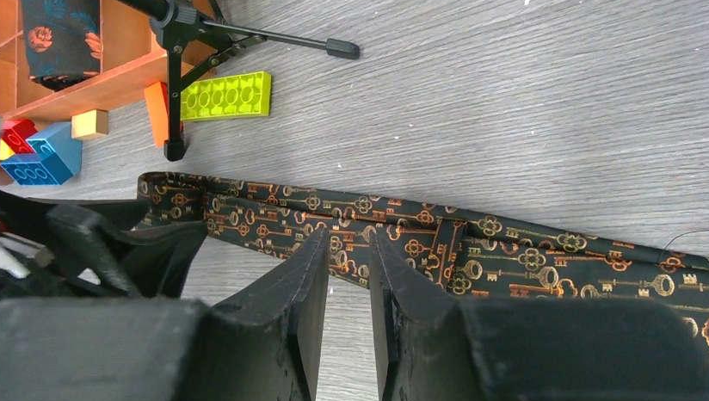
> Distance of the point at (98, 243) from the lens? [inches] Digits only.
6.6
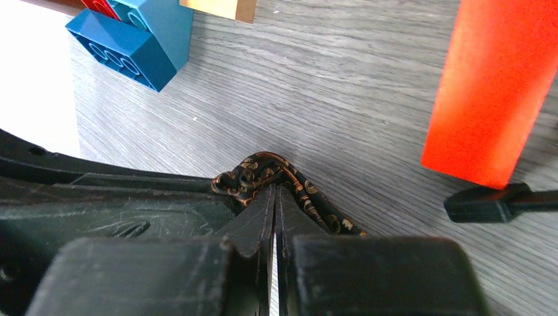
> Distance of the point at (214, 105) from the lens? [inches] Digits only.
7.1
